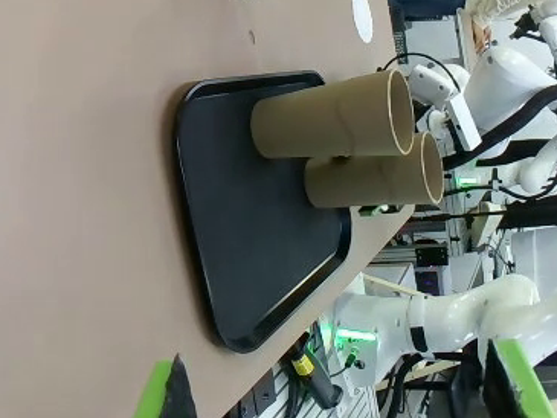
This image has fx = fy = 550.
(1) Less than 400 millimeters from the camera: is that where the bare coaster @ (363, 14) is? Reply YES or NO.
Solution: NO
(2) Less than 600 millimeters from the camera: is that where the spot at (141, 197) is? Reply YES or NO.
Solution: YES
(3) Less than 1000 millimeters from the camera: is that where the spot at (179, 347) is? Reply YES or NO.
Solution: YES
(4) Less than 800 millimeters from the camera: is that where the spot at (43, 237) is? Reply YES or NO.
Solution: YES
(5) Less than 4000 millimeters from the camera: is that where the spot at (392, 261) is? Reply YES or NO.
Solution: YES
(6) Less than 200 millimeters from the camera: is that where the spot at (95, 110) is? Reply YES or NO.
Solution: NO
